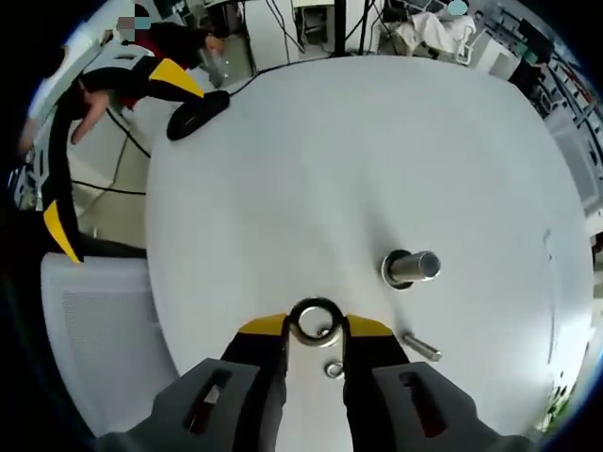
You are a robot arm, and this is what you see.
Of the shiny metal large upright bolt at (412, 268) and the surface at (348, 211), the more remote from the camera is the surface at (348, 211).
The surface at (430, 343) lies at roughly 5.7 inches from the camera.
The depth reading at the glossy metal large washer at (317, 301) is 5.0 inches.
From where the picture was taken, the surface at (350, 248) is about 6.9 inches away.
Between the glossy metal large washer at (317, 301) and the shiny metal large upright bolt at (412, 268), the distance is 2.5 inches.
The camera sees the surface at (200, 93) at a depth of 3.8 inches.
